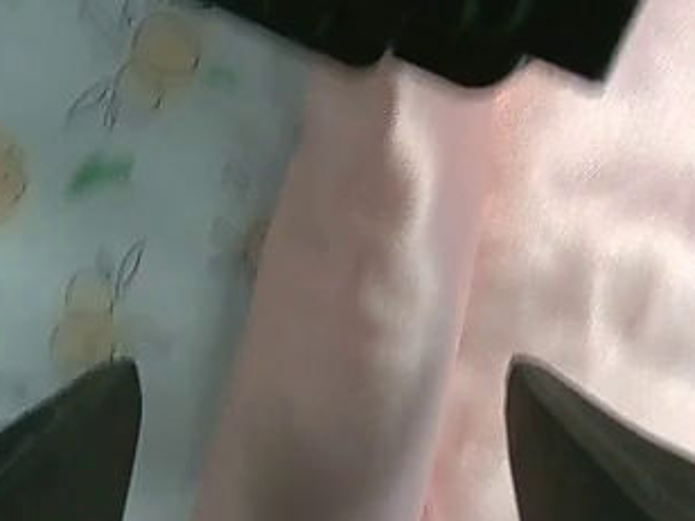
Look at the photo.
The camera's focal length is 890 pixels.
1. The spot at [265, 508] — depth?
Roughly 17.9 cm.
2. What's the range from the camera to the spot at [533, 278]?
Roughly 18.6 cm.
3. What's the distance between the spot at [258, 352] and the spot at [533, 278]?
Roughly 5.9 cm.
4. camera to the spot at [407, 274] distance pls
Roughly 17.0 cm.
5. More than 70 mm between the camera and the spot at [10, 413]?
Yes.
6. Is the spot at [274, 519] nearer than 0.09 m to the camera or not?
No.
